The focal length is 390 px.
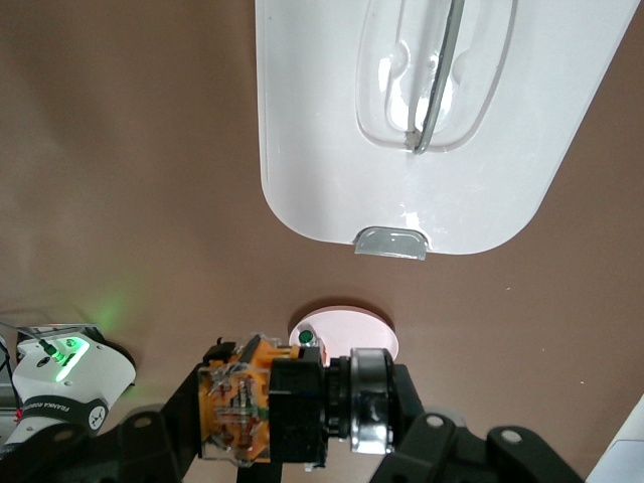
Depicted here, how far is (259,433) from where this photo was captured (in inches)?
4.98

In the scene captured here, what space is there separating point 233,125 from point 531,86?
312mm

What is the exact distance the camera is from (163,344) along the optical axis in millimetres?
710

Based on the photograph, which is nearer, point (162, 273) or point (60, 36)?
point (60, 36)

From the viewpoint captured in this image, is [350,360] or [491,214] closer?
[350,360]

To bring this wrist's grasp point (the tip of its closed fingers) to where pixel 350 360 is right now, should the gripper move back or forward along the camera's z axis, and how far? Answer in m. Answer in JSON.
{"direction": "back", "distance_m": 0.022}

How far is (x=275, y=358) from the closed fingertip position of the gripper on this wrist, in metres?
0.037

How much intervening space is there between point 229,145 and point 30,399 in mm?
583

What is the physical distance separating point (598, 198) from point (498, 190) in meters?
0.259

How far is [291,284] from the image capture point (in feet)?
1.960

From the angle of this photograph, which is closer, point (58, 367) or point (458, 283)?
point (458, 283)

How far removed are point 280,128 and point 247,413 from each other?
0.223 metres

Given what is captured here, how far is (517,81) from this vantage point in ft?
0.871

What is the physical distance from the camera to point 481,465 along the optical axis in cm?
10.1

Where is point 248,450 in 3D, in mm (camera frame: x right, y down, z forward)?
(-25, 67, 126)

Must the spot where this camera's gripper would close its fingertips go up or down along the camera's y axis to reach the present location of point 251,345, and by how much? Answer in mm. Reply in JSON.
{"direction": "up", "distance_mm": 26}

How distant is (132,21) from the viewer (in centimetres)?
39.6

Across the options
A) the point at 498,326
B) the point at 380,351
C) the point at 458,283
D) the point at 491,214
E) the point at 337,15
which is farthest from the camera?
the point at 498,326

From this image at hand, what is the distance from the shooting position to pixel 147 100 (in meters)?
0.442

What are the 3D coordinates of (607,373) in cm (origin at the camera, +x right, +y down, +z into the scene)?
(49.4, 22.4, 67.7)

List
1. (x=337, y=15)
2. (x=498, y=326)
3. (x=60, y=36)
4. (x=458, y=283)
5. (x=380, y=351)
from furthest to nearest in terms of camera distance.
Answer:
1. (x=498, y=326)
2. (x=458, y=283)
3. (x=60, y=36)
4. (x=337, y=15)
5. (x=380, y=351)

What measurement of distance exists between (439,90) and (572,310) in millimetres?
508

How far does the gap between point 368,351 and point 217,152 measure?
0.391m

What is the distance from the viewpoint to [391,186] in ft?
1.046

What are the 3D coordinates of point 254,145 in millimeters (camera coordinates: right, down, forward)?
(-85, -120, 466)

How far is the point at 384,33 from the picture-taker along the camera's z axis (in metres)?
0.254

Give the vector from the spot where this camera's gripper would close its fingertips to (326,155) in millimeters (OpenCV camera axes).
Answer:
(11, -133, 143)
